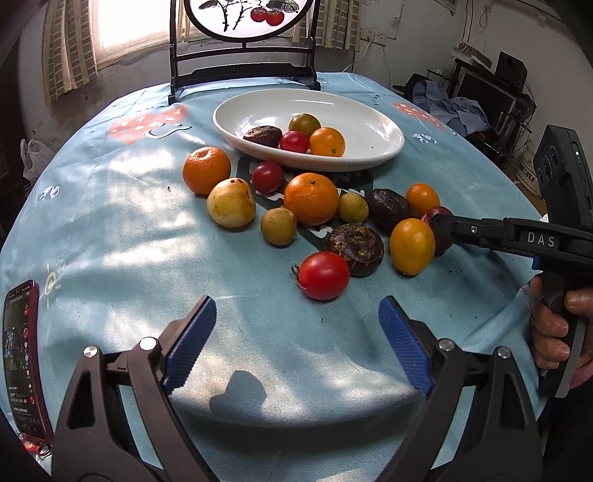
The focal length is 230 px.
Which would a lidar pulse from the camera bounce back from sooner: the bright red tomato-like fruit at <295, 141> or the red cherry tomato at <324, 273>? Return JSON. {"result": "the red cherry tomato"}
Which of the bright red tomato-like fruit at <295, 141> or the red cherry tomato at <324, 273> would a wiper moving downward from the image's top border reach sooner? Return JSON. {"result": "the bright red tomato-like fruit"}
